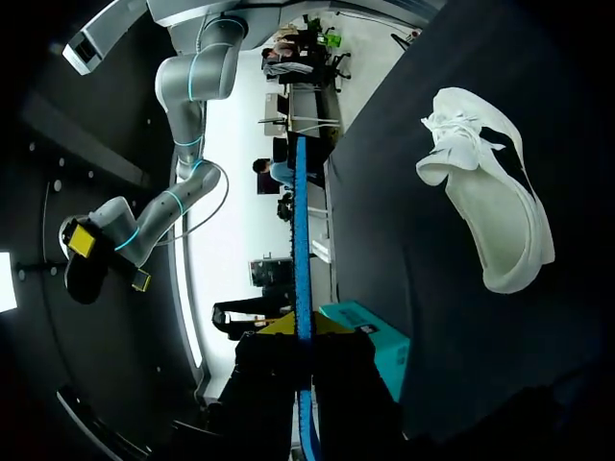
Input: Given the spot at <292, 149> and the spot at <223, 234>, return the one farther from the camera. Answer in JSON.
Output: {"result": "spot at <223, 234>"}
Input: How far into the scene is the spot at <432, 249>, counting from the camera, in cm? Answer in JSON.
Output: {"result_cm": 33}
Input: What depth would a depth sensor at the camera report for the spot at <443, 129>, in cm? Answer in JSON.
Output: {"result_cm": 18}
